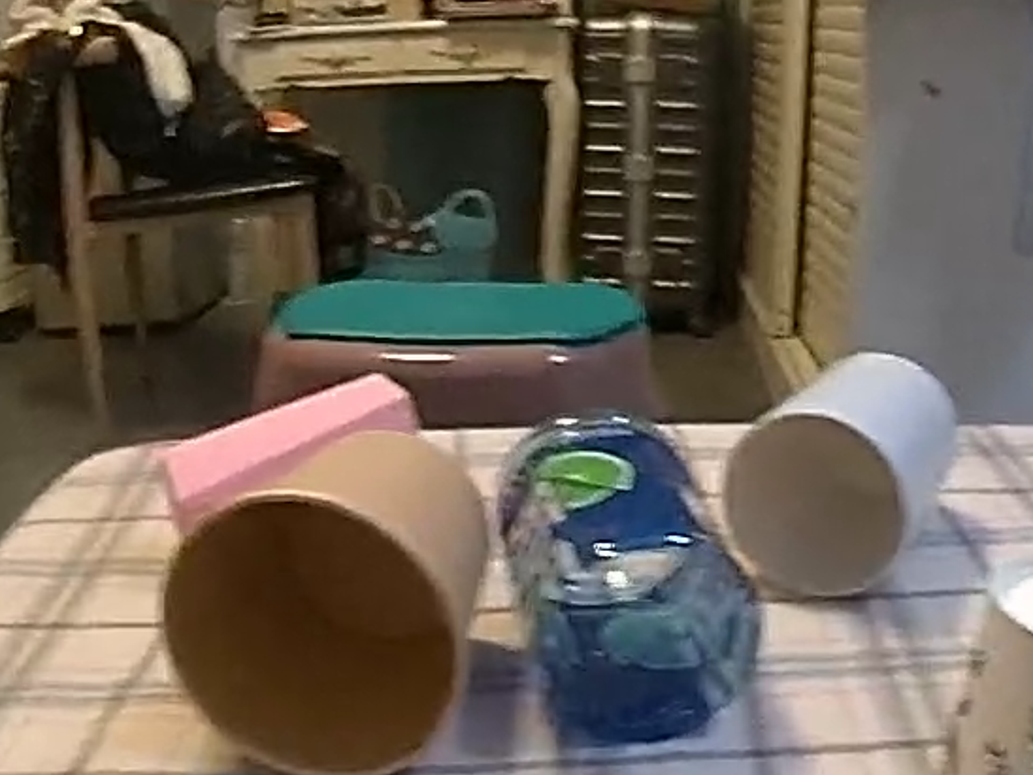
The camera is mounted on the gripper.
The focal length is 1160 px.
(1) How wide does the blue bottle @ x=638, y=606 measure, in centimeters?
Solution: 6.0 centimeters
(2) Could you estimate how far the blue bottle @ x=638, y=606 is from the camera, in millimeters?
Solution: 322 millimeters
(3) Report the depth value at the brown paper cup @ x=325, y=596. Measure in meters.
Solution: 0.382 meters
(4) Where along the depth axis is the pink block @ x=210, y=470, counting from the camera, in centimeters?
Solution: 40.8 centimeters
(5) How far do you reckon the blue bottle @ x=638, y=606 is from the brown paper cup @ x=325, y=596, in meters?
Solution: 0.124 meters
